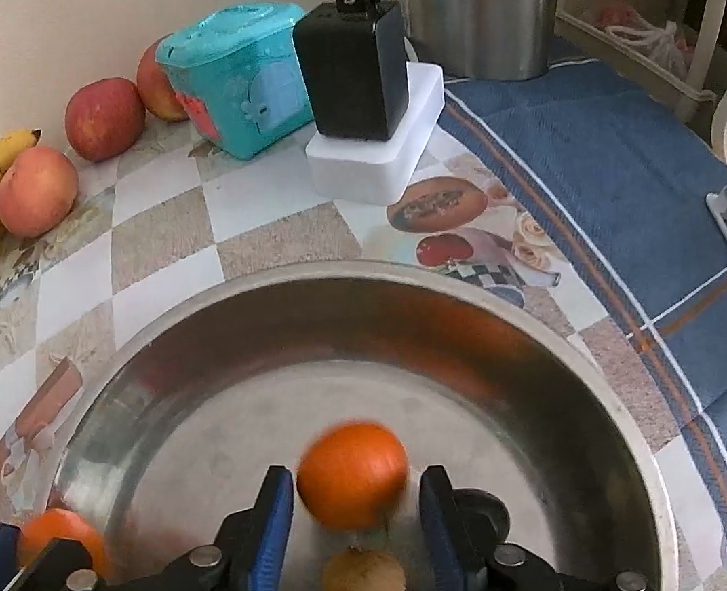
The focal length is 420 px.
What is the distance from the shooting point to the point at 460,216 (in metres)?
0.20

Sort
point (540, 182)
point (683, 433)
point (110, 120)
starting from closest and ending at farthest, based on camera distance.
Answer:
point (683, 433) → point (540, 182) → point (110, 120)

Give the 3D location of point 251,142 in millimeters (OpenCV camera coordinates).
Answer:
(-68, -98, 242)

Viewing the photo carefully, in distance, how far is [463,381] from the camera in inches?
5.79

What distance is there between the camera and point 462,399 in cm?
14.6

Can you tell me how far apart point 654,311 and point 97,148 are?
15.37 inches

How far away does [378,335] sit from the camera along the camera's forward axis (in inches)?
6.17

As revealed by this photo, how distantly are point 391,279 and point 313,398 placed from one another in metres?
0.06

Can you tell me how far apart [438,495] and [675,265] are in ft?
0.59

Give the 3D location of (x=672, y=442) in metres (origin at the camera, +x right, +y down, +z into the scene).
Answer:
(0.128, 0.053, 0.128)

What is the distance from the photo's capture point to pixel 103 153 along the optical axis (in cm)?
28.2

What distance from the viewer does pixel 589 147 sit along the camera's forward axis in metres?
0.23

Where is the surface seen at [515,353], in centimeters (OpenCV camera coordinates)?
(5.2, 1.8, 13.4)

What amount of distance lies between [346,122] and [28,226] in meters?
0.24

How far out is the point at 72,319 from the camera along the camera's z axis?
201 mm

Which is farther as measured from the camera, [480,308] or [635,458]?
[480,308]

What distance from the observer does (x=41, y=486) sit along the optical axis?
11.7 cm

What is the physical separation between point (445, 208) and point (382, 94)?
67 mm

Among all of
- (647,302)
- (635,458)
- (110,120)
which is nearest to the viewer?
(635,458)

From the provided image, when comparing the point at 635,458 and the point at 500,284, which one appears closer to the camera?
the point at 635,458

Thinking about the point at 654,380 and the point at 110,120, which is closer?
the point at 654,380

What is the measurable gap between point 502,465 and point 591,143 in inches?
8.46

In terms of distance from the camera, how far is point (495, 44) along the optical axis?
26.8 centimetres
